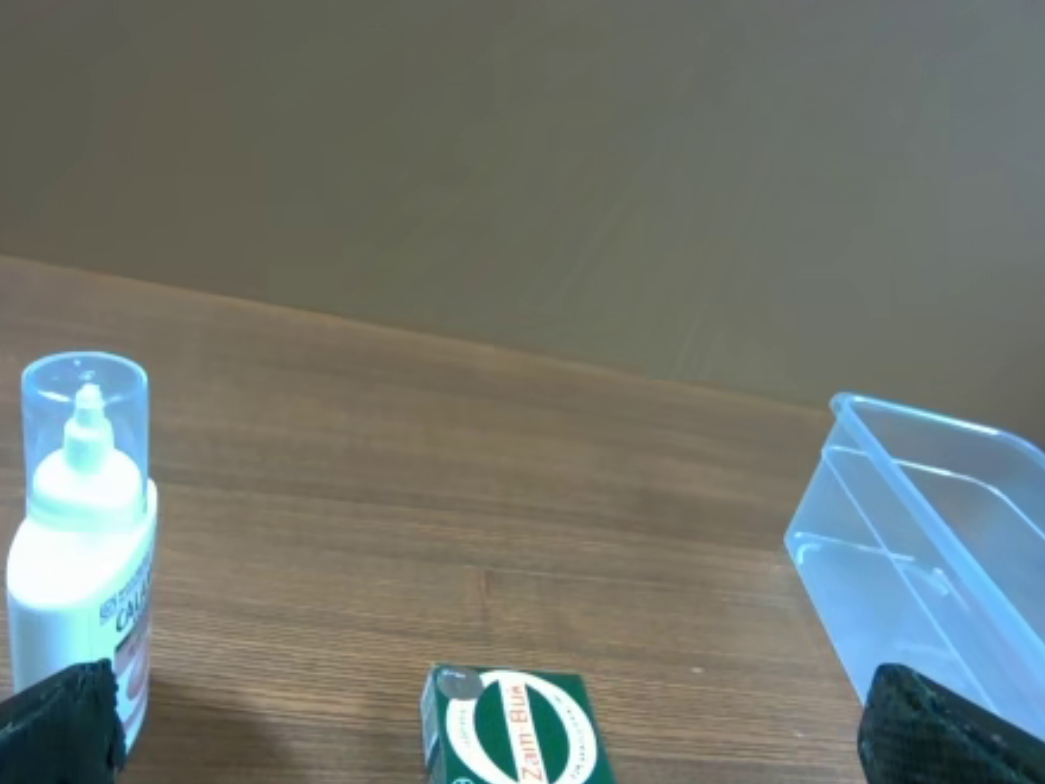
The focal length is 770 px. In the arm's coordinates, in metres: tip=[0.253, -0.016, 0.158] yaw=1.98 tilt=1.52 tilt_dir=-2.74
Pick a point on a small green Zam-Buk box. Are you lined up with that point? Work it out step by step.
Small green Zam-Buk box: at (518, 763)
Spot straight below the gripper: below the picture
Offset right in the picture ≈ 0.044 m
Offset up in the picture ≈ 0.104 m
Picture right, in the arm's axes = (cos(yaw), sin(yaw)) = (cos(1.98), sin(1.98)) = (-0.398, 0.917)
Picture up, in the arm's axes = (-sin(yaw), cos(yaw)) = (-0.917, -0.398)
Move = offset right · picture right + offset up · picture up = 0.044 · (-0.398, 0.917) + 0.104 · (-0.917, -0.398) = (-0.113, -0.001) m
Target = tip + move = (0.253, -0.016) + (-0.113, -0.001) = (0.140, -0.017) m
Length of the move = √((-0.113)² + (-0.001)²) = 0.113 m
Lined up (within 0.02 m)? 0.113 ≥ 0.02, so no
